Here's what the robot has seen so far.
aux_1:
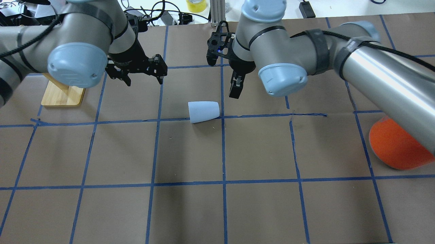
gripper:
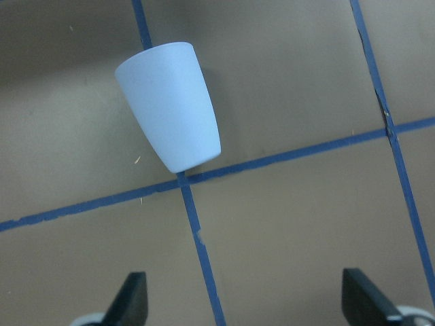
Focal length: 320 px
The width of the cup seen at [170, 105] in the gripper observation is 7.0 cm.
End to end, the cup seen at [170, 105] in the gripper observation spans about 10.6 cm.
